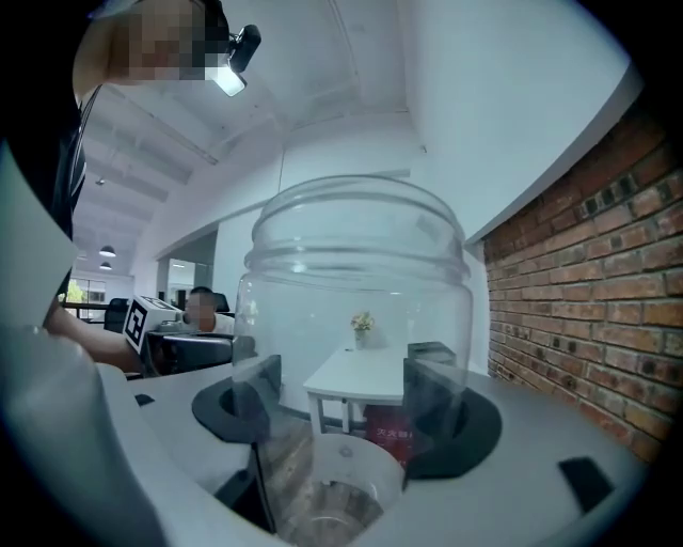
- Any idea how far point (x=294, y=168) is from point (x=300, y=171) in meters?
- roughly 0.11 m
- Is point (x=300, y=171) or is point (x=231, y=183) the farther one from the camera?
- point (x=231, y=183)
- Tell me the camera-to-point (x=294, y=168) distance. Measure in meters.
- roughly 1.45 m
